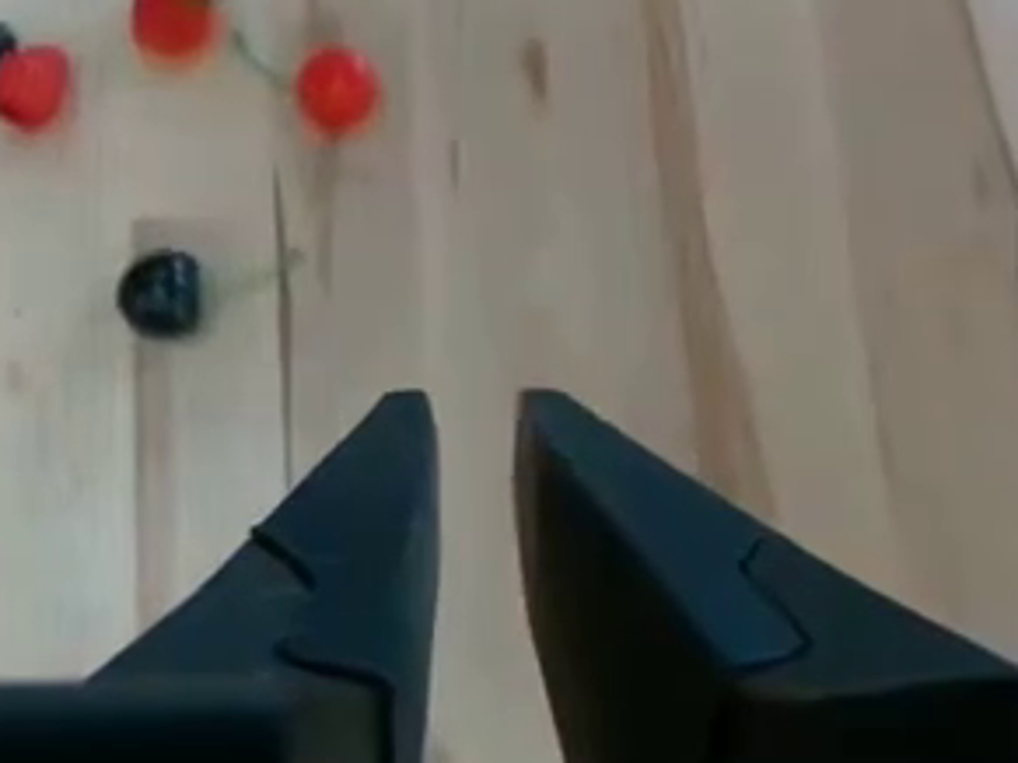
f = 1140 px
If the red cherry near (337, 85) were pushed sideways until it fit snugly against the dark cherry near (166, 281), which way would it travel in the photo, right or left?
Left
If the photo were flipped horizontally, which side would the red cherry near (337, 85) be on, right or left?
Right
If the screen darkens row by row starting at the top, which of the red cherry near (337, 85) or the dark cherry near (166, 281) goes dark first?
The red cherry
